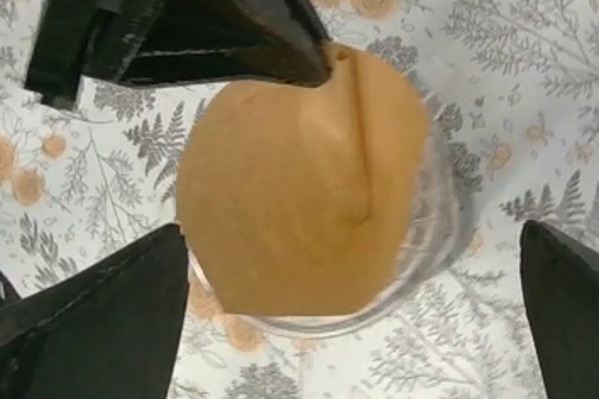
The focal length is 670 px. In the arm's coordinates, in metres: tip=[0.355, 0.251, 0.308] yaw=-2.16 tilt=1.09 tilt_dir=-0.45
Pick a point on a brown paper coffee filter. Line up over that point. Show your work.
Brown paper coffee filter: pixel (296, 178)
Spot straight below the gripper: (415, 255)
Offset right in the image ≈ -0.052 m
Offset up in the image ≈ 0.033 m
Image right, in the arm's axes = (cos(yaw), sin(yaw)) = (cos(-2.16), sin(-2.16)) = (-0.556, -0.831)
Image up, in the arm's axes = (-sin(yaw), cos(yaw)) = (0.831, -0.556)
Move = offset right · image right + offset up · image up = -0.052 · (-0.556, -0.831) + 0.033 · (0.831, -0.556) = (0.056, 0.025) m
Goal = tip + move = (0.355, 0.251) + (0.056, 0.025) = (0.411, 0.276) m
Distance to move = √(0.056² + 0.025²) = 0.061 m
Already lined up (within 0.02 m)? 0.061 ≥ 0.02, so no
